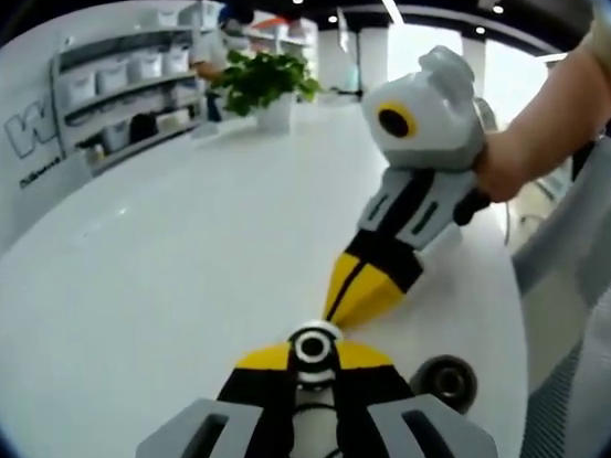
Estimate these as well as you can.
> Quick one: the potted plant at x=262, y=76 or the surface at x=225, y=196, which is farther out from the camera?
The potted plant at x=262, y=76 is deeper.
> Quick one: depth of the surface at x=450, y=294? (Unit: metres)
Looks like 0.162 m.
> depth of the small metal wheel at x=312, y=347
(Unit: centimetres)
11.2 cm or so.
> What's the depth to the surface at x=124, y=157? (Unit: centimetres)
Depth: 171.3 cm.
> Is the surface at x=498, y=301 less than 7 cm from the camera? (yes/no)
no
